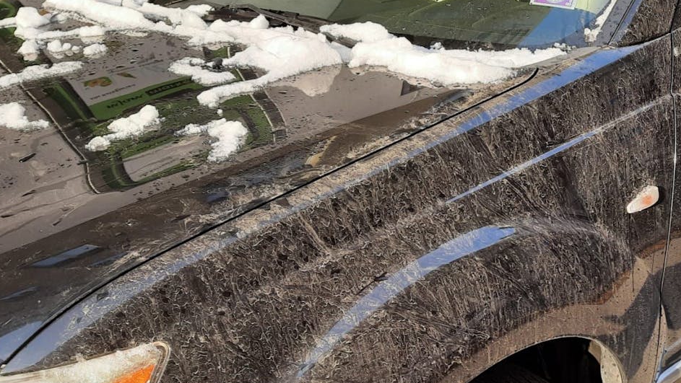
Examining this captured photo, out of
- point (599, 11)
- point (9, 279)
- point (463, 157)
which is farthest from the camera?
point (599, 11)

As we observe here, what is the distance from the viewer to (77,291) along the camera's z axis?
1.19m

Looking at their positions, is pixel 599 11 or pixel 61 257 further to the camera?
pixel 599 11

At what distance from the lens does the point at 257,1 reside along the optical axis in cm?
247

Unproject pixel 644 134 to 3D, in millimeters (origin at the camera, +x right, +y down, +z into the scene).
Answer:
(633, -120, 1738)

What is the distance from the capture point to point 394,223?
4.60 feet

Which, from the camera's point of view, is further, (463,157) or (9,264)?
(463,157)

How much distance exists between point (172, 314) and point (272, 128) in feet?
1.70

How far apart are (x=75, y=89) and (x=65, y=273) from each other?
2.46 ft

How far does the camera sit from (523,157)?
1574mm

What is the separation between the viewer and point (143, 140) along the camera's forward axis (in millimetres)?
1598

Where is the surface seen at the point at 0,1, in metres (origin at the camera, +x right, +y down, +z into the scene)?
(-1.10, -0.62, 2.97)

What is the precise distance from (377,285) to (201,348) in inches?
11.6

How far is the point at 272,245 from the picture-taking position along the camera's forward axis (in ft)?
4.22

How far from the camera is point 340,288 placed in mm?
1307

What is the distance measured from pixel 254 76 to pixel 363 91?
263 mm

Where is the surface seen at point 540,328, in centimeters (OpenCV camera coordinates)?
(37, 25, 152)

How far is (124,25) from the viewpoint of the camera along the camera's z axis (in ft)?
7.67

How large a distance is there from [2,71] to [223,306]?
1110 mm

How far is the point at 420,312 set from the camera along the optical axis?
135 cm

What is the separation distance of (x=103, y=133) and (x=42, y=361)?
603 millimetres

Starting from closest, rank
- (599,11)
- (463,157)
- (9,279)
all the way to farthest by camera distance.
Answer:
(9,279), (463,157), (599,11)
